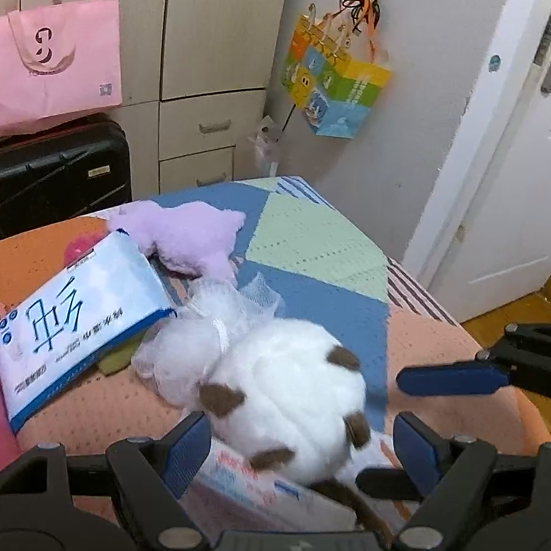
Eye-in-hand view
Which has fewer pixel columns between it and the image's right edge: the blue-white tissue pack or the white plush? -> The white plush
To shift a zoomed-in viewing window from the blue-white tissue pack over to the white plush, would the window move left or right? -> Right
